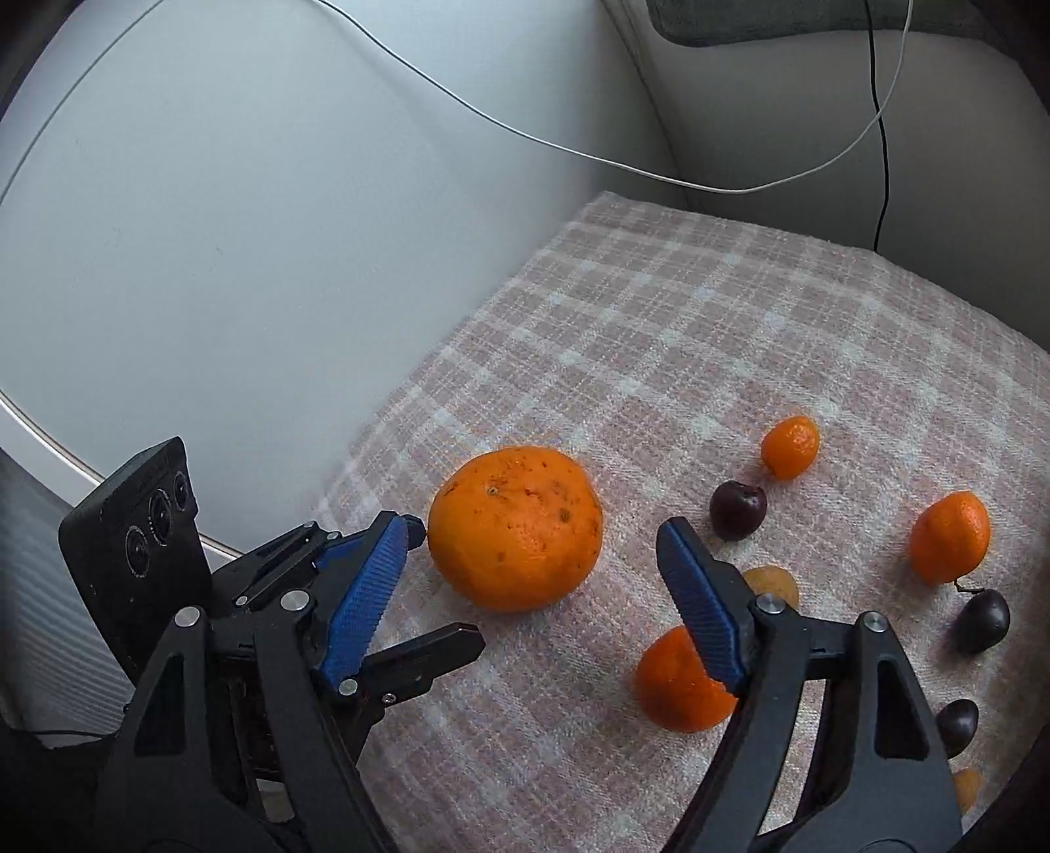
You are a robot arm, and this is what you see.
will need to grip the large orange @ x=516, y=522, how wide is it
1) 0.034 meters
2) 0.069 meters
2
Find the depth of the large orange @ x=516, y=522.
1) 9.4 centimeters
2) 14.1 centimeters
2
